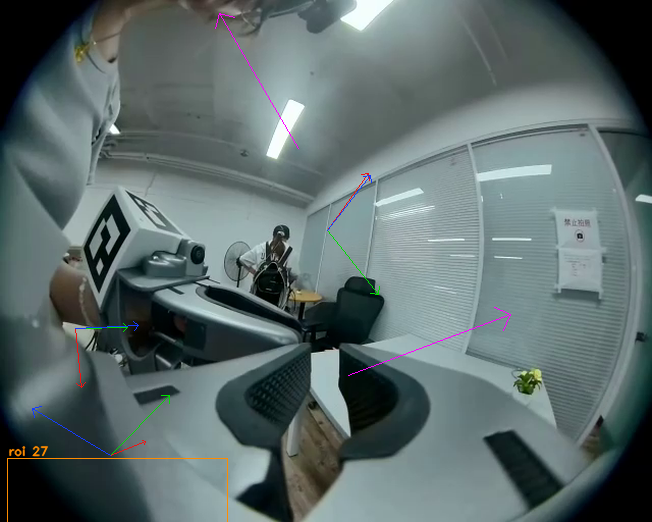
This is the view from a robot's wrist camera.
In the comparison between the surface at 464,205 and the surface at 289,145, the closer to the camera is the surface at 464,205.
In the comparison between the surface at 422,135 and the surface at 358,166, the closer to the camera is the surface at 422,135.
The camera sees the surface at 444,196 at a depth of 101.2 cm.
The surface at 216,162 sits 248.8 cm from the camera.
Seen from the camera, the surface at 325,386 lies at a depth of 43.9 cm.
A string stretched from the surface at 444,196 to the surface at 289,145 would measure 275.5 cm.
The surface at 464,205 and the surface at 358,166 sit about 167.5 cm from each other.
